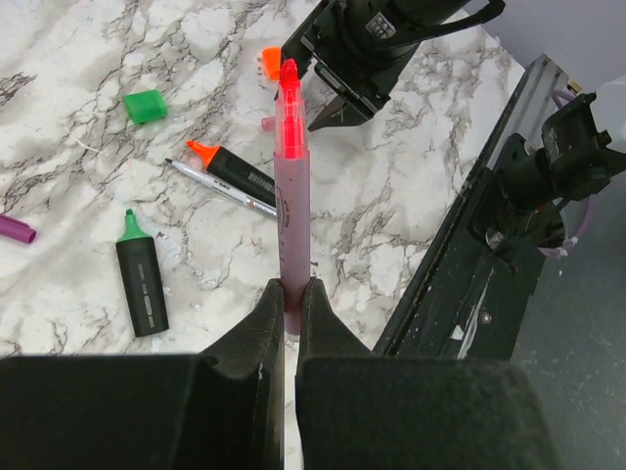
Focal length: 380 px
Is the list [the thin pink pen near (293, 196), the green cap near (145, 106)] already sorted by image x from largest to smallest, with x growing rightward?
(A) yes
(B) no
(A)
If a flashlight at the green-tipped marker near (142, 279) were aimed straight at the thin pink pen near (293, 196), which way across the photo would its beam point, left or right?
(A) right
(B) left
(A)
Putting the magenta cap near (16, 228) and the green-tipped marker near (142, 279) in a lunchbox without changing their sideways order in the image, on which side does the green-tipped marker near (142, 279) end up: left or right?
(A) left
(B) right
(B)
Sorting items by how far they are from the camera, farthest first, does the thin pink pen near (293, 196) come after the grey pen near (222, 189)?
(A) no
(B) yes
(B)
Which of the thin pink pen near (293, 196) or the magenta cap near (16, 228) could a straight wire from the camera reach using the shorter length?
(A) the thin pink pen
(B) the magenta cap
(A)
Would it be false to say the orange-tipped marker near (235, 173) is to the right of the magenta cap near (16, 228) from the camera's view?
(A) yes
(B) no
(B)
